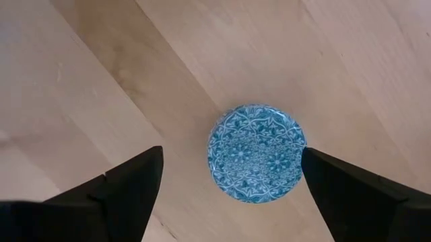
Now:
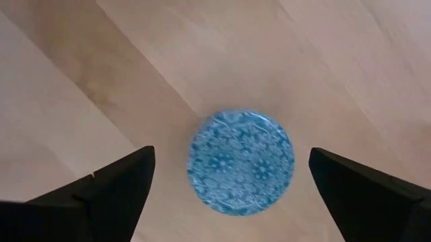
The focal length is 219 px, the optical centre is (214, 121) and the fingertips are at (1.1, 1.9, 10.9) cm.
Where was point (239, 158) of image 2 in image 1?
[257, 150]
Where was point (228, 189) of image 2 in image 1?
[244, 178]
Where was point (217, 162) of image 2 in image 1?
[235, 152]
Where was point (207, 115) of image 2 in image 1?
[227, 107]
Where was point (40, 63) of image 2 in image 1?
[78, 50]
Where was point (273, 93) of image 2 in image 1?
[291, 91]
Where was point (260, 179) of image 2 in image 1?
[274, 170]
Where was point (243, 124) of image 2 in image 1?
[262, 119]
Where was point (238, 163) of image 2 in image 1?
[255, 155]
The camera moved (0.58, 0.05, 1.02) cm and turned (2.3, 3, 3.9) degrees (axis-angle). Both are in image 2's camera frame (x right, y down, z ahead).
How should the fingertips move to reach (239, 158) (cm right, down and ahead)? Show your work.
Match in image 1: (257, 150)
Lens distortion: small
Corrected for the turn = (257, 150) rotated by (-2.3, -3, -3.9) degrees = (248, 156)
Shift in x = 248 - 239 = 9 px, too small to triangulate
Depth by eye ≈ 12.1 cm
Right of the camera = (x - centre x) · depth / focal length = (239 - 214) · 12.1 / 219 = 1.4 cm
Down from the camera = (y - centre y) · depth / focal length = (158 - 121) · 12.1 / 219 = 2.0 cm
Offset = (right, down, depth) - fingertips = (1.4, 2.0, 12.1) - (1.1, 1.9, 10.9) = (0.3, 0.1, 1.2) cm
Between the fingers? maybe
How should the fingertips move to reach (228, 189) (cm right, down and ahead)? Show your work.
Match in image 1: (244, 178)
Lens distortion: small
Corrected for the turn = (244, 178) rotated by (-2.3, -3, -3.9) degrees = (237, 185)
Shift in x = 237 - 228 = 9 px, too small to triangulate
Depth by eye ≈ 12.3 cm
Right of the camera = (x - centre x) · depth / focal length = (228 - 214) · 12.3 / 219 = 0.8 cm
Down from the camera = (y - centre y) · depth / focal length = (189 - 121) · 12.3 / 219 = 3.8 cm
Offset = (right, down, depth) - fingertips = (0.8, 3.8, 12.3) - (1.1, 1.9, 10.9) = (-0.3, 1.9, 1.4) cm
Between the fingers? no
